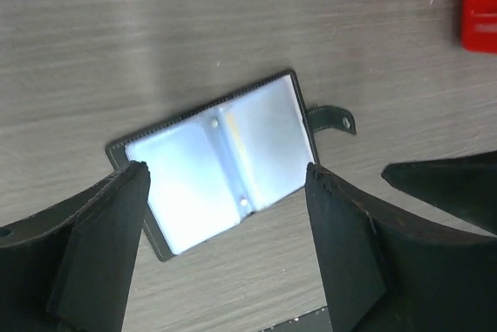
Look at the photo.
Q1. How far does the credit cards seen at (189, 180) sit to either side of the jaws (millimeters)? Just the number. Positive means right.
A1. -29

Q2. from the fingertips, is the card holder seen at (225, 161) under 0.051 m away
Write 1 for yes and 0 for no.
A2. 0

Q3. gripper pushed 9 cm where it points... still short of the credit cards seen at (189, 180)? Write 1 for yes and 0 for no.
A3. 0

